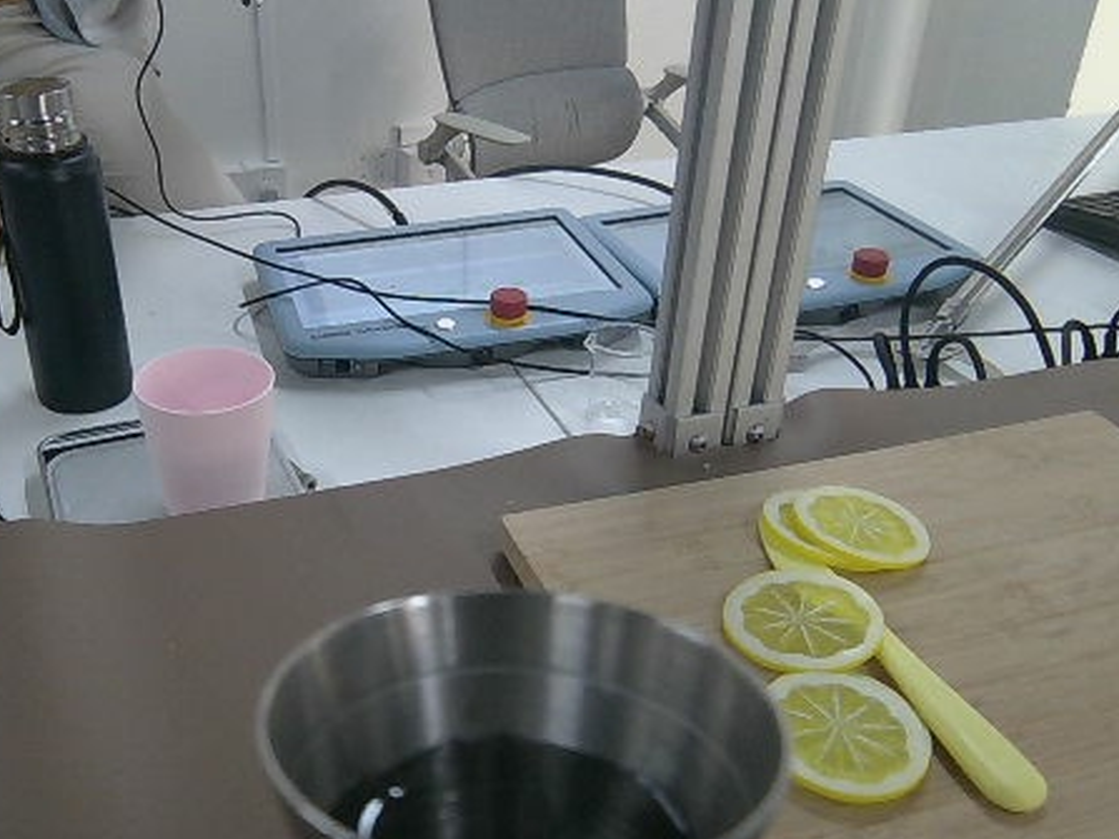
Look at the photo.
Determine the length of the dark bottle.
(1) 232 millimeters (2) 476 millimeters
Answer: 1
Now determine: the dark bottle or the pink cup, which is farther from the camera?
(1) the dark bottle (2) the pink cup
Answer: 1
What's the minimum gripper opening that fits around the dark bottle?
(1) 35 millimeters (2) 66 millimeters (3) 19 millimeters (4) 10 millimeters
Answer: 2
